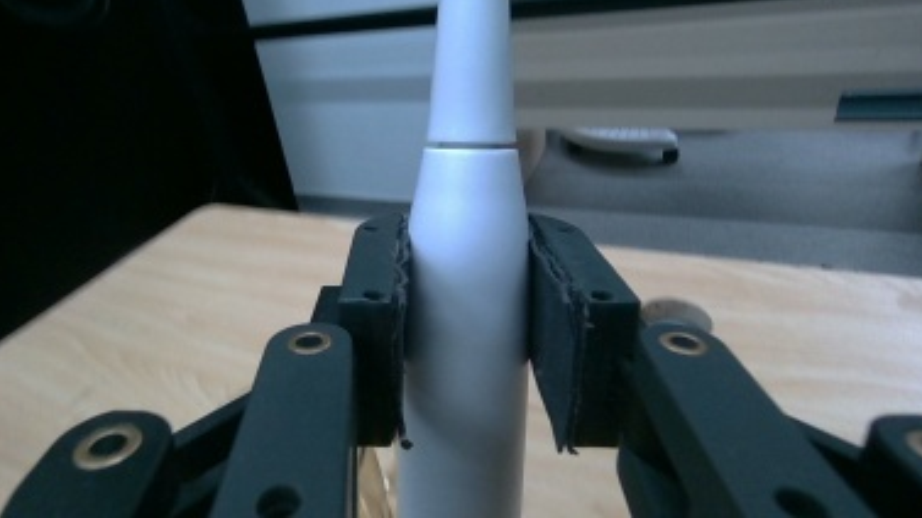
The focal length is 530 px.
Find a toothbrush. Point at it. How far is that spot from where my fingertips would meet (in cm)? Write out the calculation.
Where the fingertips would meet: pixel (458, 265), depth ≈ 11.2 cm
Toothbrush: pixel (463, 299), depth ≈ 9.2 cm
Ahead = object depth - fingertip depth = 9.2 - 11.2 = -2.0 cm
Right of the fingertips ≈ -0.1 cm
Down from the fingertips ≈ 0.4 cm
Straight-line distance = √(ahead² + right² + down²) = √((-2.0)² + (-0.1)² + 0.4²) = 2.0 cm
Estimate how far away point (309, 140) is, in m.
1.721
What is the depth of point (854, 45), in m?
1.031
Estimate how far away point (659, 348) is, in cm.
7.0
